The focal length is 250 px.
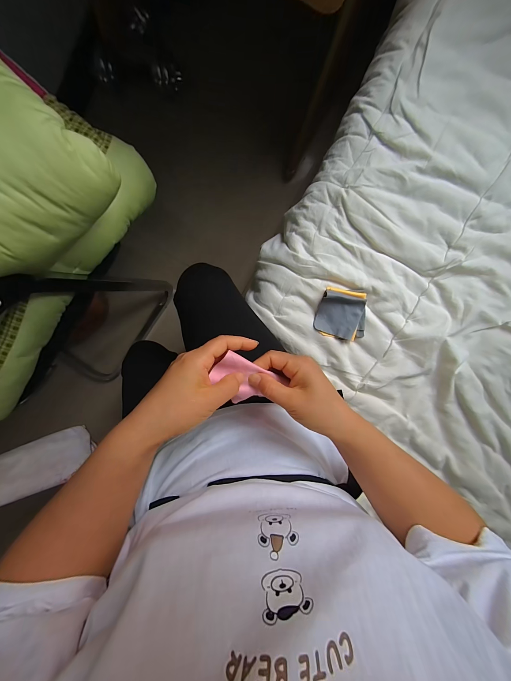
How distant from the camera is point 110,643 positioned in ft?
0.45

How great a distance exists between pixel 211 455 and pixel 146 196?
1.733 ft

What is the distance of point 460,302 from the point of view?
44.6 cm

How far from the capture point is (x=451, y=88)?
15.86 inches

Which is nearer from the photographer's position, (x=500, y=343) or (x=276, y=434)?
(x=276, y=434)

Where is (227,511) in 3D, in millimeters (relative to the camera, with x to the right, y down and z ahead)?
(-25, 153, 221)

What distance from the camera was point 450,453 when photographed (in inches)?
19.73

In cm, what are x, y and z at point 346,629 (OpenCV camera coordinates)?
(5.4, 17.0, 14.6)

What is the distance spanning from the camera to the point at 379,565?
6.91 inches

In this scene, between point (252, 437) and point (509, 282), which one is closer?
point (252, 437)

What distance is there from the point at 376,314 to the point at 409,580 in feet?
1.26

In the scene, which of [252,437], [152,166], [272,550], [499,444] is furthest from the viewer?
[152,166]

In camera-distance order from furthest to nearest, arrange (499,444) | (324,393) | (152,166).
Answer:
(152,166) → (499,444) → (324,393)

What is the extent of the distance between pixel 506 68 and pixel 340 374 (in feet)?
1.84

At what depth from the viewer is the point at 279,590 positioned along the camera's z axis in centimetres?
16.5

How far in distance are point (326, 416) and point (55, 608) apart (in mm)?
265

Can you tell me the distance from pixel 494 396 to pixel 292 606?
544 mm

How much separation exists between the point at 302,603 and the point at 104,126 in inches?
51.47

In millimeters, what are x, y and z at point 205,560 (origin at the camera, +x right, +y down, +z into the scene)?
(-36, 158, 178)

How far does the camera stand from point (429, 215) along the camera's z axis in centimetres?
43.0

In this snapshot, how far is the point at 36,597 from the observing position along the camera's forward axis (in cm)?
19.3

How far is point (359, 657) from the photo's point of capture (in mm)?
139

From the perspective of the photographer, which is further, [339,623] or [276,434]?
[276,434]
